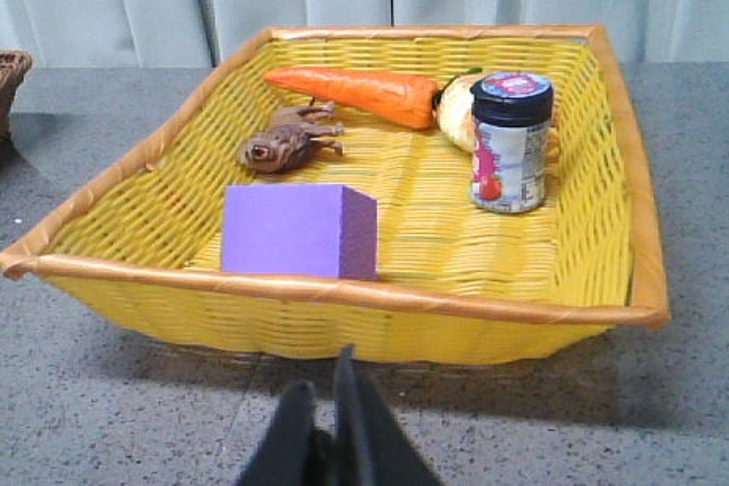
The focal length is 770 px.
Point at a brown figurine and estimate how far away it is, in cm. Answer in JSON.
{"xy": [285, 147], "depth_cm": 54.9}
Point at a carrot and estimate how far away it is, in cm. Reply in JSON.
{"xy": [401, 96], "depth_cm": 59.2}
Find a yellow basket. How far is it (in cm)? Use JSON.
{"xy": [575, 261], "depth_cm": 40.6}
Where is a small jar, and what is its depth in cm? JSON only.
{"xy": [512, 103], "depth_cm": 45.3}
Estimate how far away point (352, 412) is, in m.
0.10
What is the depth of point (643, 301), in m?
0.30
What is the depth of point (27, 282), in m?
0.48
